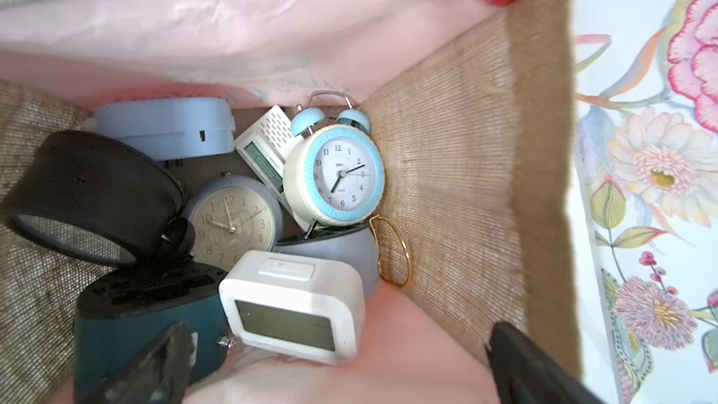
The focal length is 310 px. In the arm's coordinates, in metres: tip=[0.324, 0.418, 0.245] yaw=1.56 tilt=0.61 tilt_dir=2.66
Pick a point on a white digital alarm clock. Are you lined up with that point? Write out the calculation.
White digital alarm clock: pixel (294, 308)
Spot straight below the gripper: (297, 274)
Offset right in the image ≈ -0.003 m
Offset up in the image ≈ -0.015 m
Image right, in the arm's axes = (cos(yaw), sin(yaw)) = (cos(1.56), sin(1.56)) = (0.011, 1.000)
Image up, in the arm's axes = (-sin(yaw), cos(yaw)) = (-1.000, 0.011)
Move = offset right · image right + offset up · image up = -0.003 · (0.011, 1.000) + (-0.015) · (-1.000, 0.011) = (0.015, -0.003) m
Target = tip + move = (0.324, 0.418) + (0.015, -0.003) = (0.339, 0.415) m
Length of the move = √(0.015² + (-0.003)²) = 0.015 m
Lined up (within 0.02 m)? 0.015 < 0.02, so yes
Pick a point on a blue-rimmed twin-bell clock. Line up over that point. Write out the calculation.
Blue-rimmed twin-bell clock: pixel (335, 174)
Spot straight below the gripper: (297, 274)
Offset right in the image ≈ 0.045 m
Offset up in the image ≈ 0.056 m
Image right, in the arm's axes = (cos(yaw), sin(yaw)) = (cos(1.56), sin(1.56)) = (0.011, 1.000)
Image up, in the arm's axes = (-sin(yaw), cos(yaw)) = (-1.000, 0.011)
Move = offset right · image right + offset up · image up = 0.045 · (0.011, 1.000) + 0.056 · (-1.000, 0.011) = (-0.056, 0.046) m
Target = tip + move = (0.324, 0.418) + (-0.056, 0.046) = (0.268, 0.464) m
Length of the move = √((-0.056)² + 0.046²) = 0.072 m
Lined up already (within 0.02 m)? 0.072 ≥ 0.02, so no
